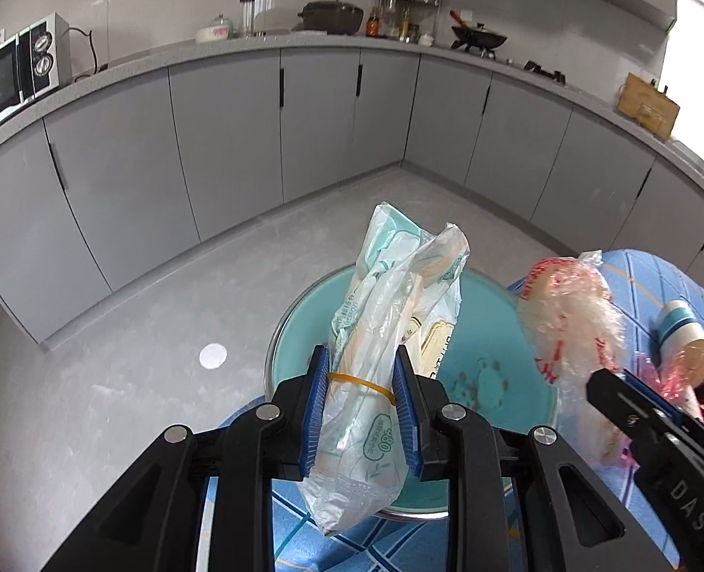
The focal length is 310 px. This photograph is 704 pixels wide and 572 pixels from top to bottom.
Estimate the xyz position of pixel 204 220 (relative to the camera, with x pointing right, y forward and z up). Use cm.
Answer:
(-54.1, 101.2, 23.7)

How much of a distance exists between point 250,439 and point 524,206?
1596 mm

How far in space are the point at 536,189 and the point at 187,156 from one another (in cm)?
146.6

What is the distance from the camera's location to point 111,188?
667 millimetres

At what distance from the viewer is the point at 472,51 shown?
3.994 ft

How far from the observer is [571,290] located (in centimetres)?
12.1

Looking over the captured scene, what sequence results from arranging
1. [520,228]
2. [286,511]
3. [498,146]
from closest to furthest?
[286,511] → [498,146] → [520,228]

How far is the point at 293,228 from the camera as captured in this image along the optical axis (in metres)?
1.283

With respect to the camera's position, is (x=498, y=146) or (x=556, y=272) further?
(x=498, y=146)

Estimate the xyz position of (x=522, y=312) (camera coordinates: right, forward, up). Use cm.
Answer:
(9.0, 14.4, -1.4)

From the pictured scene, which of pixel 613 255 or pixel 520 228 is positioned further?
pixel 520 228

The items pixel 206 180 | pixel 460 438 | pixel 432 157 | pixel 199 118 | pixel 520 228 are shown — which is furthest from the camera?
pixel 432 157

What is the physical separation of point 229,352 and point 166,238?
18.31 inches

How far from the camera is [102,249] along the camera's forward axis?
2.437ft

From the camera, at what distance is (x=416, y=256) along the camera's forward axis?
0.383 ft

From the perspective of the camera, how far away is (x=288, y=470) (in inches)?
2.47

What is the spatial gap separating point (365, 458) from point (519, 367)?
214 millimetres

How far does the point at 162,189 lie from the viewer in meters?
0.810

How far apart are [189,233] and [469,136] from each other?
1352 mm

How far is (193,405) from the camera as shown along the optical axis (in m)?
0.724

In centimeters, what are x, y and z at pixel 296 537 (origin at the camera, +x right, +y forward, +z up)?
(-6.8, 27.0, -30.1)

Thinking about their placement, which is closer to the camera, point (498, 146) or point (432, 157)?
point (498, 146)

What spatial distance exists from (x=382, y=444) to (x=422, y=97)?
1.710 meters
